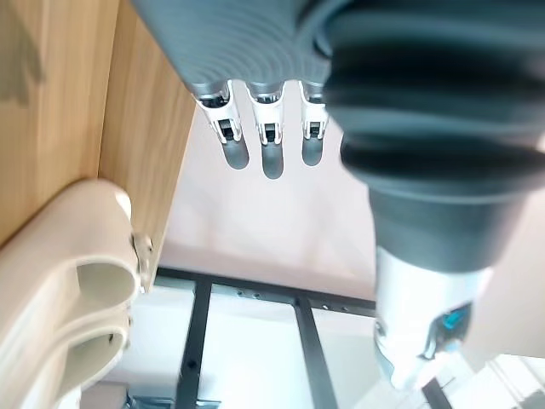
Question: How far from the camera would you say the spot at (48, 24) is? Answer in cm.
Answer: 12.3cm

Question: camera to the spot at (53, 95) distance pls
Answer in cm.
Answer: 14.4cm

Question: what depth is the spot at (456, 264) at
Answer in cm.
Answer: 6.8cm

